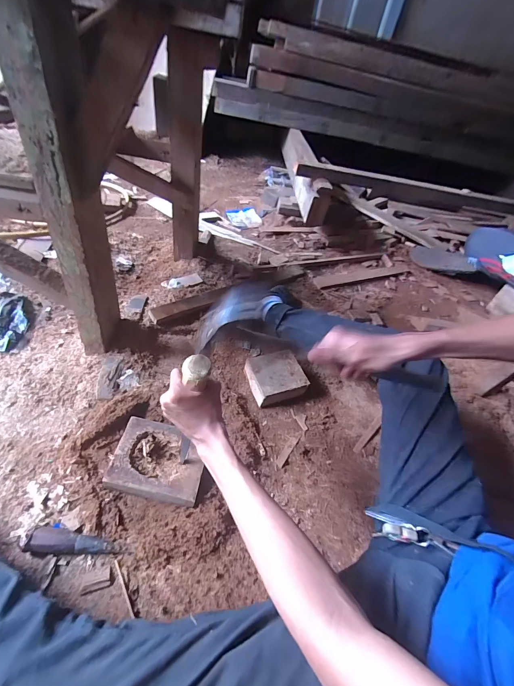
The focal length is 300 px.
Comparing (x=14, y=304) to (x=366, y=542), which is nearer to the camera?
(x=366, y=542)

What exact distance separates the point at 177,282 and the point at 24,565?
2.721 feet

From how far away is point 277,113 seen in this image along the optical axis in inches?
79.01

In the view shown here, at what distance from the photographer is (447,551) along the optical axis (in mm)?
383

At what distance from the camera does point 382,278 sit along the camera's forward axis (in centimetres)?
132.5

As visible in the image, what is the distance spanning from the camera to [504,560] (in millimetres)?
351

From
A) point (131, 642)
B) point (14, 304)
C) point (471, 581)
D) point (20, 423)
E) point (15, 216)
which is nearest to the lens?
point (131, 642)

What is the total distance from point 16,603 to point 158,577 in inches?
8.52

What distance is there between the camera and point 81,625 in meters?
0.323

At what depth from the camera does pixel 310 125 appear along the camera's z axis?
2049mm

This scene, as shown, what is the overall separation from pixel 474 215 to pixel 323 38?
4.707ft

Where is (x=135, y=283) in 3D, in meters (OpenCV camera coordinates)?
(-0.461, -0.223, 1.078)

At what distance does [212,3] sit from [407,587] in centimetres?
75.9

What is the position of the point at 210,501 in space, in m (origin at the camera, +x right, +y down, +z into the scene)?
(-0.095, 0.309, 0.576)

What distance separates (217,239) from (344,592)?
133.0cm

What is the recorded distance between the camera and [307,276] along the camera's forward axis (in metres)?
1.237

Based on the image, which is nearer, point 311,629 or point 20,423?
point 311,629

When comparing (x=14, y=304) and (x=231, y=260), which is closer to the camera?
(x=14, y=304)

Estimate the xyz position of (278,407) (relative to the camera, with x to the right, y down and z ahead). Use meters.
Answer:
(0.051, 0.170, 0.793)

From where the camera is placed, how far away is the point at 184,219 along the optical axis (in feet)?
3.404

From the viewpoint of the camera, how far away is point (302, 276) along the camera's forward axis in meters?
1.230

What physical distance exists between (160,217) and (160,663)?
1594 millimetres

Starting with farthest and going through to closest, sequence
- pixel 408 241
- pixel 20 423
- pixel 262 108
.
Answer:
pixel 262 108 → pixel 408 241 → pixel 20 423
